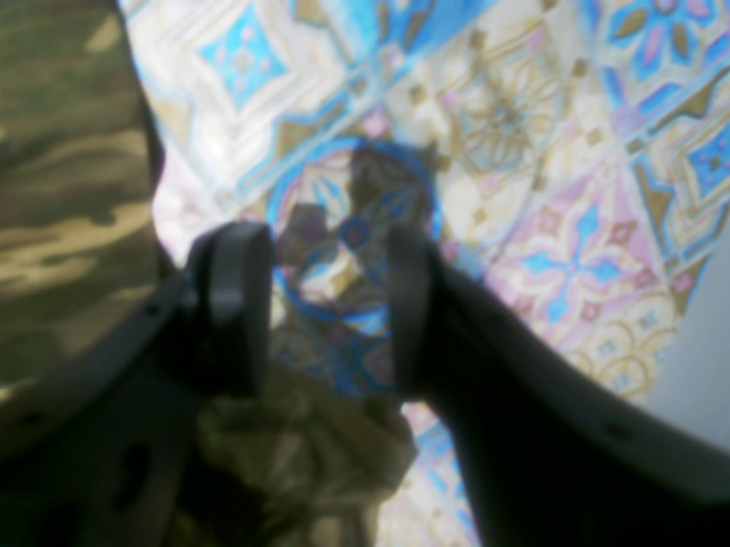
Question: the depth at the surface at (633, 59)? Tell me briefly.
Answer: The surface at (633, 59) sits about 21.6 cm away.

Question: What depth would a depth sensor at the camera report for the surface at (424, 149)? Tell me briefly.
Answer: Approximately 20.3 cm.

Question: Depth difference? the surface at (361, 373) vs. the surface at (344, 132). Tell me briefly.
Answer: The surface at (361, 373) sits 4.0 cm further back.

